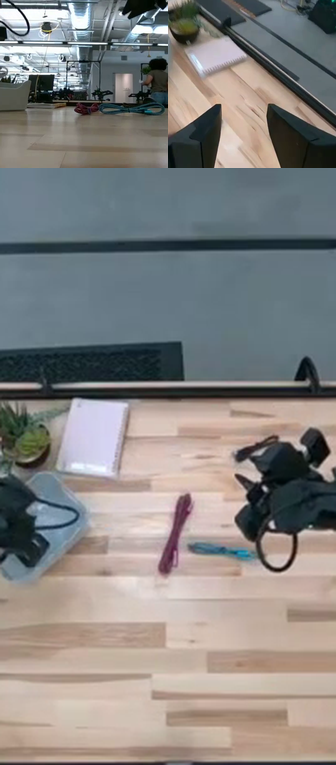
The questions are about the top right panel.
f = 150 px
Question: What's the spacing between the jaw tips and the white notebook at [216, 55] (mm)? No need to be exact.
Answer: 439 millimetres

